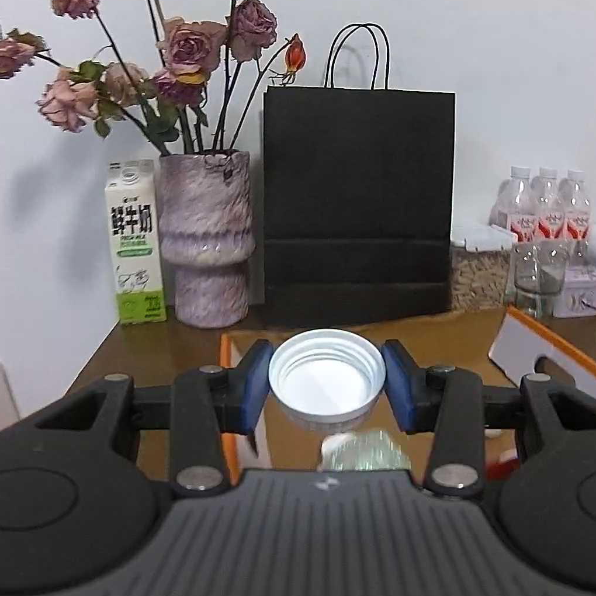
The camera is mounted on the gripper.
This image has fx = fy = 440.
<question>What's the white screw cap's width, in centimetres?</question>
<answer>3.4</answer>
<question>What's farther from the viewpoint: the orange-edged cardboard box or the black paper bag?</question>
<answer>black paper bag</answer>
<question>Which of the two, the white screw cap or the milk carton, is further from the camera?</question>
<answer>milk carton</answer>
